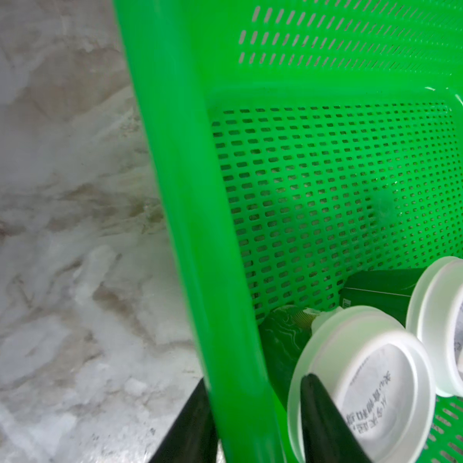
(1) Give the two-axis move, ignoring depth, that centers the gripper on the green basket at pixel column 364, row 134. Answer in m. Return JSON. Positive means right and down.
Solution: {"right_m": 0.084, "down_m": -0.065}
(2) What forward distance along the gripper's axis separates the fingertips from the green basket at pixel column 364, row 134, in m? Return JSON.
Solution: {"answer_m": 0.163}
